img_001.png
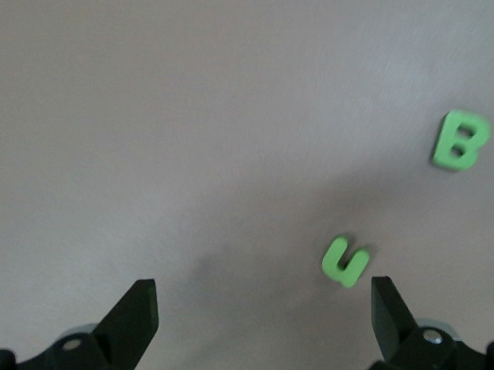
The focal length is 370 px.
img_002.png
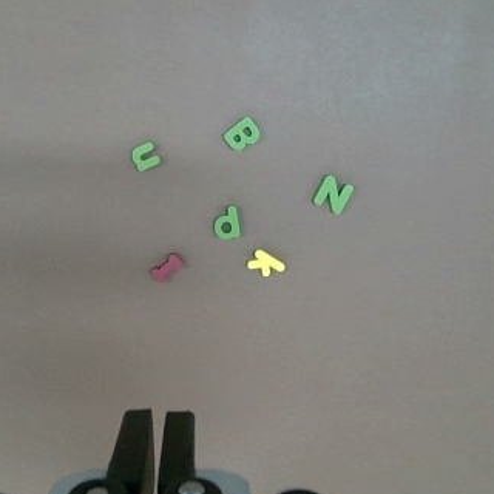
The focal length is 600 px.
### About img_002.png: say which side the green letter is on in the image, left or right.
right

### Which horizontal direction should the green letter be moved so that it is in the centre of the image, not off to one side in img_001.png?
left

